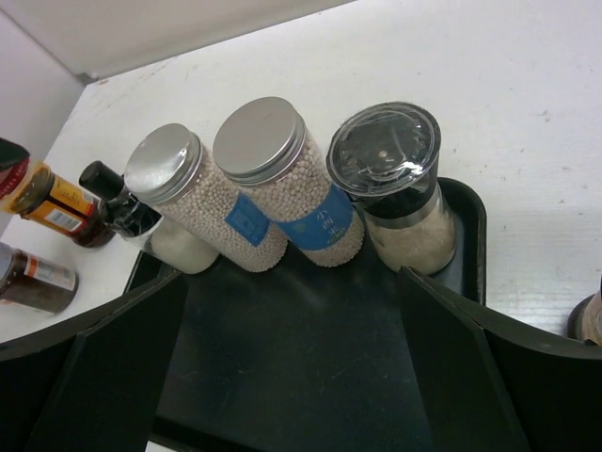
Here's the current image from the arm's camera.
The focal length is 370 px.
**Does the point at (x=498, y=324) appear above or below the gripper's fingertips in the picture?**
The point at (x=498, y=324) appears below the gripper's fingertips in the picture.

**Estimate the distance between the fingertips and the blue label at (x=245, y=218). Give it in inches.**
About 6.1 in straight-line.

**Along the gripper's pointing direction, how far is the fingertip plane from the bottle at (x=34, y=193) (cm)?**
20.1 cm ahead.

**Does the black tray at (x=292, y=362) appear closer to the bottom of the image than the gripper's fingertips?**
Yes.

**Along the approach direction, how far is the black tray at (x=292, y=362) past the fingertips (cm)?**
The black tray at (x=292, y=362) is 3.0 cm ahead.

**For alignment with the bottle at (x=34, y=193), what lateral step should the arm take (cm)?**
28.0 cm to the left, roughly.

